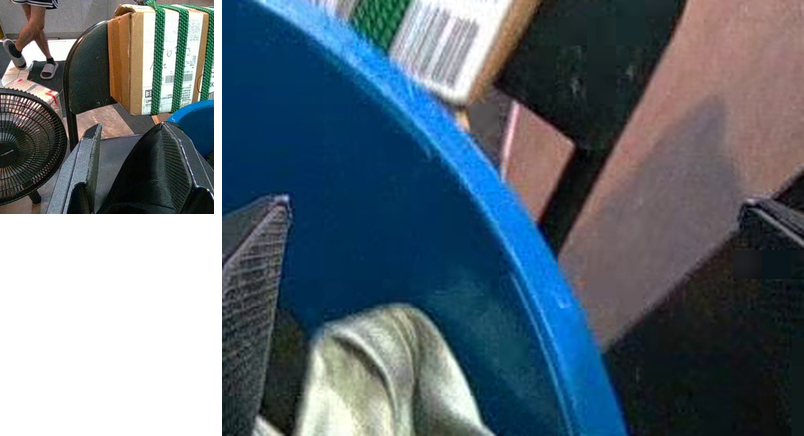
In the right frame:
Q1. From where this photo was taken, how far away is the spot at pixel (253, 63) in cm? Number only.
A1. 20.5

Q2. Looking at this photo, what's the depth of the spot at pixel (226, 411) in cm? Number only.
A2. 8.2

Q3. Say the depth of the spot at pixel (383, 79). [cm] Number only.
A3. 20.0

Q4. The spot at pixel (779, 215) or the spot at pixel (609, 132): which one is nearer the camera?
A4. spot at pixel (779, 215)

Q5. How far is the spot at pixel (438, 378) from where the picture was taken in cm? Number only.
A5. 19.0

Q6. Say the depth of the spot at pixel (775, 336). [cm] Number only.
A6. 10.6

